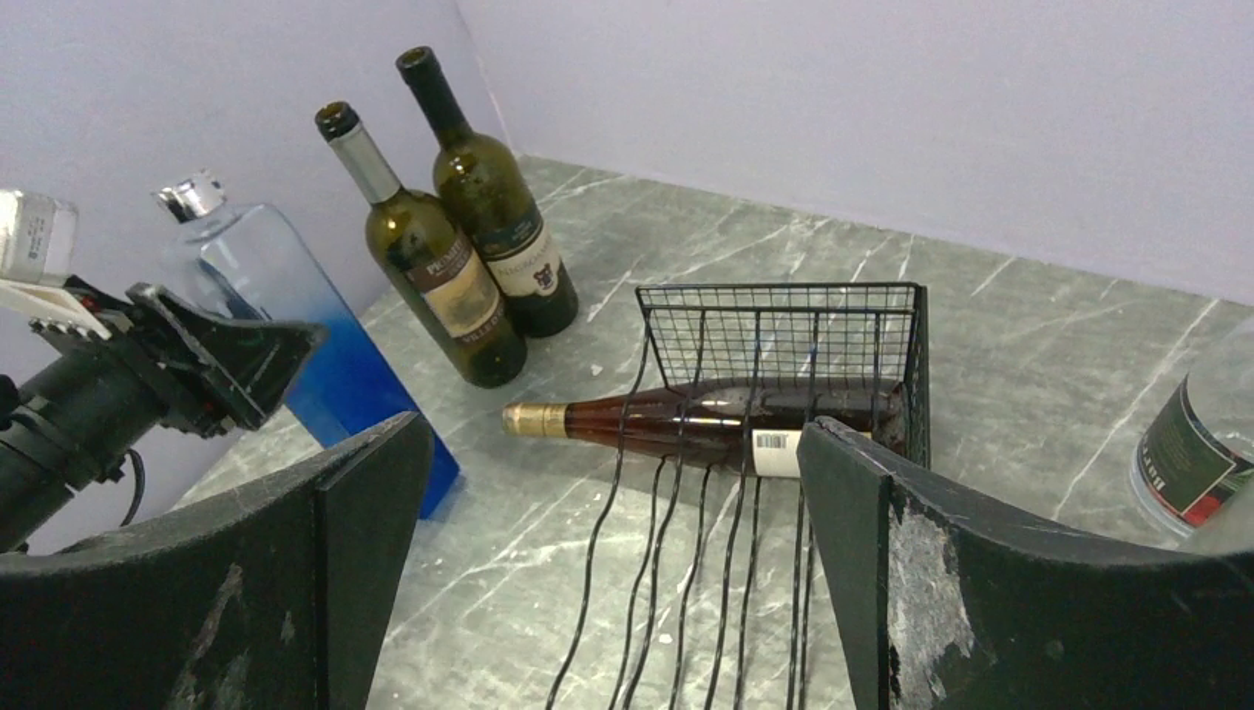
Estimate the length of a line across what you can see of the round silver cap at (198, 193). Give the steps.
Actual size ≈ 3.2 cm
Endpoints: (166, 209), (219, 184)
Size in pixels = √((219 − 166)² + (209 − 184)²) = 59 px
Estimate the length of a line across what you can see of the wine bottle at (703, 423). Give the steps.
Actual size ≈ 6.1 cm
Endpoints: (703, 382), (703, 463)
Size in pixels = 463 − 382 = 81 px
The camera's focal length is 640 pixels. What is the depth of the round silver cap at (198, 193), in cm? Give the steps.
Distance = focal length × actual size / size in pixels = 640 × 3.2 / 59 = 34.7 cm
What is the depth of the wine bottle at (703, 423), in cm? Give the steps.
Distance = focal length × actual size / size in pixels = 640 × 6.1 / 81 = 48.2 cm
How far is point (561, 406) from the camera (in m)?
0.540
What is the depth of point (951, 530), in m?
0.079
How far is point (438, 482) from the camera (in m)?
0.568
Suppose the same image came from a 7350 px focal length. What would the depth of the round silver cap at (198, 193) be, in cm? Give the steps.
Distance = focal length × actual size / size in pixels = 7350 × 3.2 / 59 = 398.6 cm
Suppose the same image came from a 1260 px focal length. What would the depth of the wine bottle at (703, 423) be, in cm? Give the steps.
Distance = focal length × actual size / size in pixels = 1260 × 6.1 / 81 = 94.9 cm
